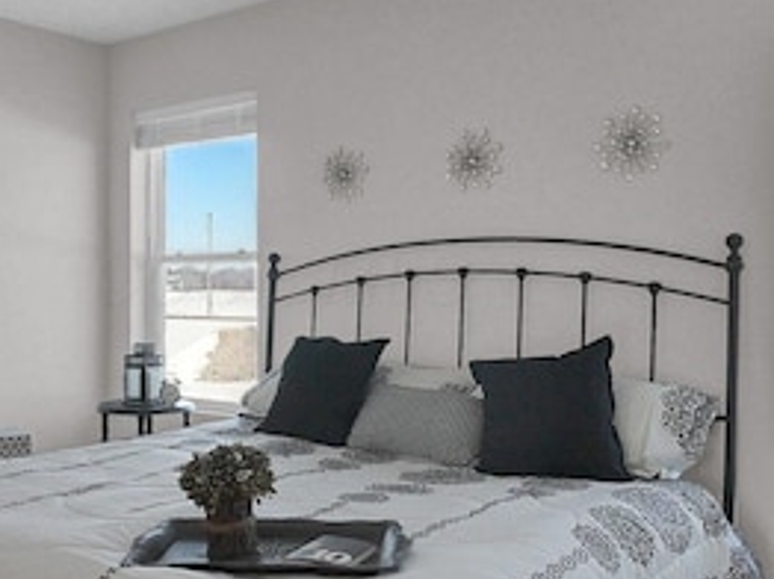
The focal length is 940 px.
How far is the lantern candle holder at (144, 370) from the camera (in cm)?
435.2
